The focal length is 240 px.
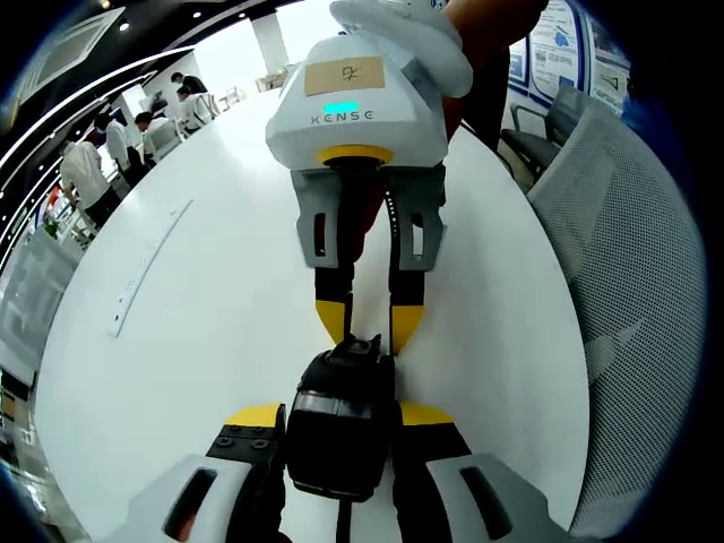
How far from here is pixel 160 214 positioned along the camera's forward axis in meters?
0.42

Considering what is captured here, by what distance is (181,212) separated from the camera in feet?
1.26

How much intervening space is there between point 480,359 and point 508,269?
0.320 ft

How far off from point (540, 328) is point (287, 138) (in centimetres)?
22.9

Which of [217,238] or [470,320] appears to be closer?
[470,320]

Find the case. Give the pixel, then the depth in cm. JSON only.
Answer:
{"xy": [341, 434], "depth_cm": 7.8}

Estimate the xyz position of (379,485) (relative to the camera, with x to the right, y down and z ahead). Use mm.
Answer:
(21, 140, 124)

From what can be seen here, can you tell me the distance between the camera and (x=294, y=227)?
0.28 metres

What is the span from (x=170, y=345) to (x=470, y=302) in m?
0.32

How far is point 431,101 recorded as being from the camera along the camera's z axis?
68 mm

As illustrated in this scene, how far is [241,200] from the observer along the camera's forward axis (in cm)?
34.3

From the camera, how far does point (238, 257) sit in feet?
0.88

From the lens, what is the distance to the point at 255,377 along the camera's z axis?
0.18 m

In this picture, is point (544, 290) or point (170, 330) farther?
point (170, 330)

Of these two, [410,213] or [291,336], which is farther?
[291,336]

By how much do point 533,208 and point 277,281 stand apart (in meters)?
0.35

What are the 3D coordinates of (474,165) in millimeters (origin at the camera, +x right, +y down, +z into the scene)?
(193, -185, 299)

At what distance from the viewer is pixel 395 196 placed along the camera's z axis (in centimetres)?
13.3
